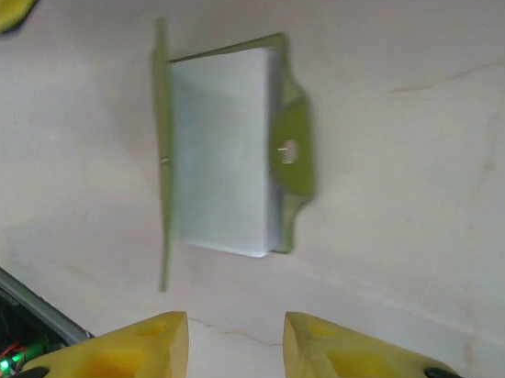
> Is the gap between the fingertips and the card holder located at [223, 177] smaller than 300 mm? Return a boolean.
true
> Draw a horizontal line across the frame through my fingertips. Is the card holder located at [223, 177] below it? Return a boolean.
false
